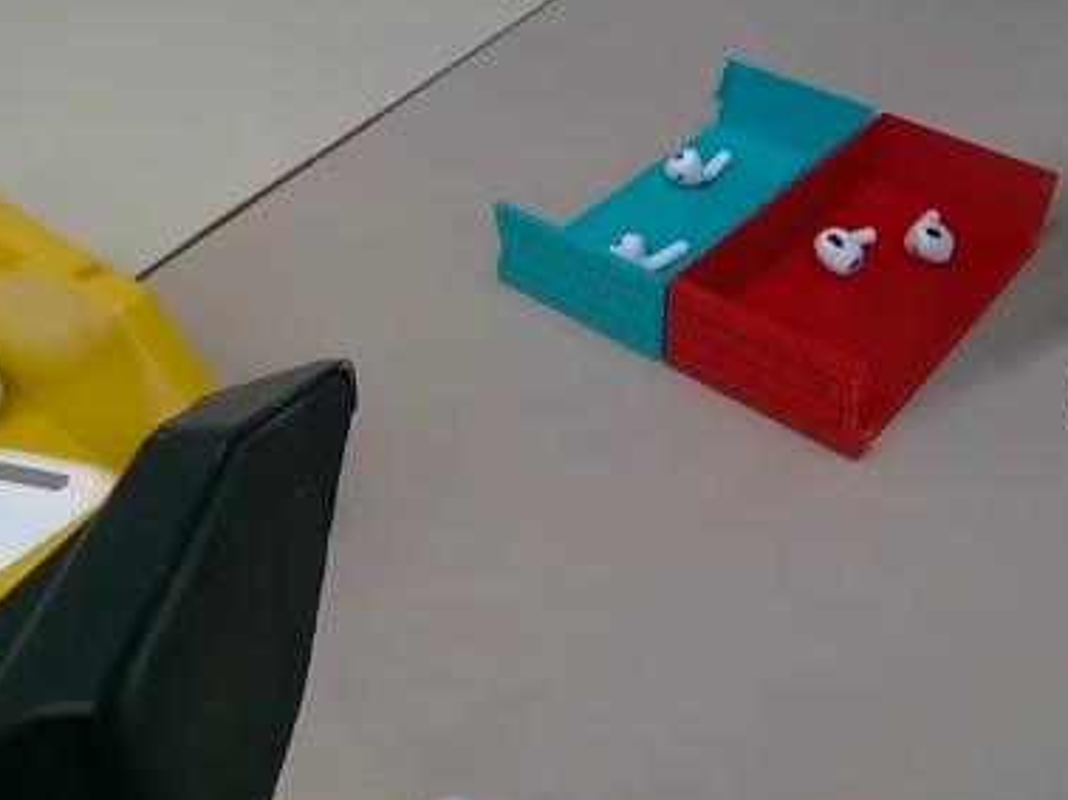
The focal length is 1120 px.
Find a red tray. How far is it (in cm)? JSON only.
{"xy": [857, 323], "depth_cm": 37.2}
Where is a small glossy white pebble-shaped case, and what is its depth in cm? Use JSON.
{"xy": [4, 501], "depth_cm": 27.0}
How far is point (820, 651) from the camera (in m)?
0.271
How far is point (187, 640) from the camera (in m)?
0.065
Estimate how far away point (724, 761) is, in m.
0.247
